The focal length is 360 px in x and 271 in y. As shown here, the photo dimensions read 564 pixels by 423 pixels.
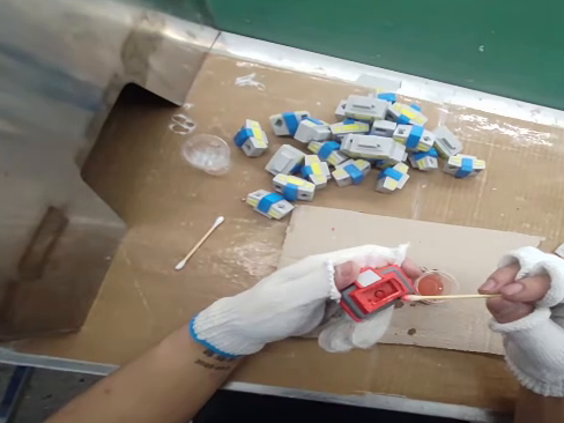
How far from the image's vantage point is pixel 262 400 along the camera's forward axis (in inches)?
11.76

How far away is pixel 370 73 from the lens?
0.398 meters

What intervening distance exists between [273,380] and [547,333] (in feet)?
0.775

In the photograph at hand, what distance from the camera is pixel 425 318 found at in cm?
29.2

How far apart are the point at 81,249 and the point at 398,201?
0.855ft

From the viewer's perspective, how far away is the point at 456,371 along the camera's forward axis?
277 mm

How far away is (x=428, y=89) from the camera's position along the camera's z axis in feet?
1.258

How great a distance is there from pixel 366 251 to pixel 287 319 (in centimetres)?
7.6

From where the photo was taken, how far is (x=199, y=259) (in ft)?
1.137

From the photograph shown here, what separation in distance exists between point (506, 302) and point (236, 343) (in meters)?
0.184

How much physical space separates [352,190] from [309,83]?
0.151 metres

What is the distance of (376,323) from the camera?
0.220 metres

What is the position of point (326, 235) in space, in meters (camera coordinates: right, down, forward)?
(0.040, 0.029, 0.334)

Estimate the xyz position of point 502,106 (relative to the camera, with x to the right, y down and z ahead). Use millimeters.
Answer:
(233, -152, 369)

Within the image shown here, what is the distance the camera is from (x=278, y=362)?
0.303 metres

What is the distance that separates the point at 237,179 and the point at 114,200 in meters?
0.107

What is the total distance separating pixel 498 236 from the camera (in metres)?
0.312

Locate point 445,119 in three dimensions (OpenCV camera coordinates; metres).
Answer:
(0.165, -0.127, 0.366)
